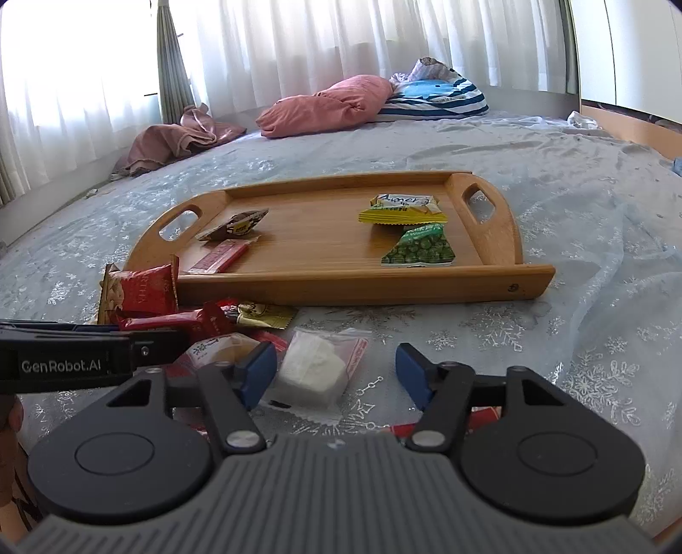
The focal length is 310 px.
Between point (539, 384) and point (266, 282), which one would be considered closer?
point (539, 384)

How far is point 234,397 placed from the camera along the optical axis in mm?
73

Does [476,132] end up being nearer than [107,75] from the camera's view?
Yes

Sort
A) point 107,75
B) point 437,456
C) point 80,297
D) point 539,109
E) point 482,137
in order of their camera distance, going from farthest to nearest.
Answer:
1. point 539,109
2. point 107,75
3. point 482,137
4. point 80,297
5. point 437,456

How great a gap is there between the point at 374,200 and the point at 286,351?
0.699 ft

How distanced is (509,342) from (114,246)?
478 millimetres

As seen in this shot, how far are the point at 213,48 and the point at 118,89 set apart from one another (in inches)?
23.98

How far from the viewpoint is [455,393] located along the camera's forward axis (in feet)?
0.24

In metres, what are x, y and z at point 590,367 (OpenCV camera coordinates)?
(0.134, 0.051, 0.123)

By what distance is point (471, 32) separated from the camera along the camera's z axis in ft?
3.90

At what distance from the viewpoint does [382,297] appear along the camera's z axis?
0.659ft

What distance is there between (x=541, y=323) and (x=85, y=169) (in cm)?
169.0

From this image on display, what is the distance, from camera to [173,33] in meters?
1.28

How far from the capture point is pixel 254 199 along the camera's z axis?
1.392 feet

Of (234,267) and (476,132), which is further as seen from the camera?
(476,132)

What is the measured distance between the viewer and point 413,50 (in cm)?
132.8

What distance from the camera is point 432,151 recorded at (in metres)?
0.57

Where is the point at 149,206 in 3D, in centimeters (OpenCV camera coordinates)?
(-35.3, -12.0, 51.6)

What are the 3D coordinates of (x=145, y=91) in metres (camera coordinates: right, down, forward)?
(-1.093, -1.024, 1.360)

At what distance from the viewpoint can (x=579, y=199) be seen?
1.026 ft

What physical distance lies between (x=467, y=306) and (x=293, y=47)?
5.768ft

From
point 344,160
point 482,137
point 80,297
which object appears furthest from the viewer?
point 482,137

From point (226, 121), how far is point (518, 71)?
167.3 cm
